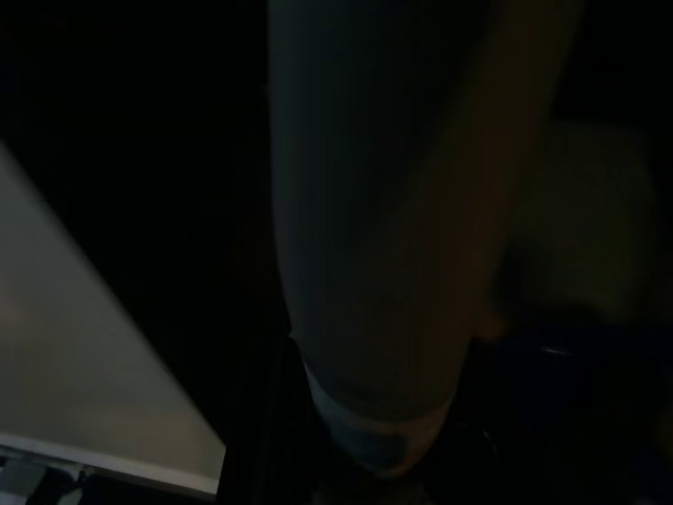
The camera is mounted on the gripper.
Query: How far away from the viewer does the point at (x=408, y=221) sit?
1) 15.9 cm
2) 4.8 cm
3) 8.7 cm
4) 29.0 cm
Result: 2) 4.8 cm
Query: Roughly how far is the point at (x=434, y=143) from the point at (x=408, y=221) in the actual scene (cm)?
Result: 0.9 cm
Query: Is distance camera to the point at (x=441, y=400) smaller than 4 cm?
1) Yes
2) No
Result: 2) No
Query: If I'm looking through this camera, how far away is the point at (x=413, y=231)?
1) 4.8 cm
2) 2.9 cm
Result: 1) 4.8 cm
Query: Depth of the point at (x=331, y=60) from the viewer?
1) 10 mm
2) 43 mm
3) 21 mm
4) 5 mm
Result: 2) 43 mm
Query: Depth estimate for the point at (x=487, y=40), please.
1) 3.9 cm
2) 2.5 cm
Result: 1) 3.9 cm
